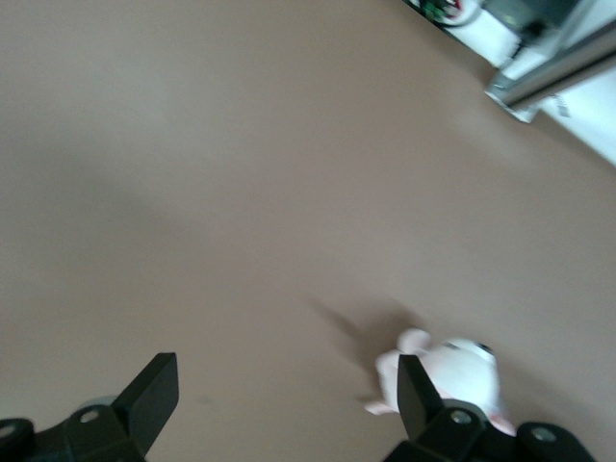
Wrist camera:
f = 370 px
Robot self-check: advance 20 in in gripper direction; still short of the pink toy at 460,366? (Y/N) N
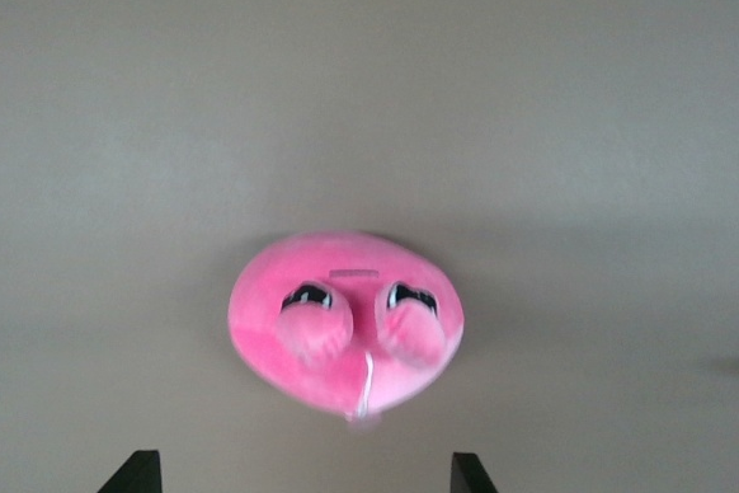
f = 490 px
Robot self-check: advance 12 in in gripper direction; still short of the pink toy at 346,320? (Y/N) N
